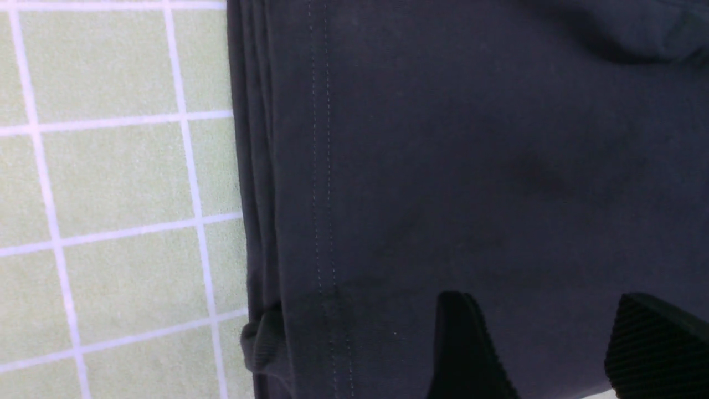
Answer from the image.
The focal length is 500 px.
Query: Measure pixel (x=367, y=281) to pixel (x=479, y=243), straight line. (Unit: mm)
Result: 58 mm
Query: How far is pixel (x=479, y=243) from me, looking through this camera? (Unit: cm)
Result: 23 cm
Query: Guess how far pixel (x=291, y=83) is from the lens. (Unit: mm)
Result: 192 mm
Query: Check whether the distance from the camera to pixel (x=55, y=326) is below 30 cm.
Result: yes
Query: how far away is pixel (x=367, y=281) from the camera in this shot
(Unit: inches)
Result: 8 in
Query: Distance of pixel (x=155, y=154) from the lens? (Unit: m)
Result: 0.18 m
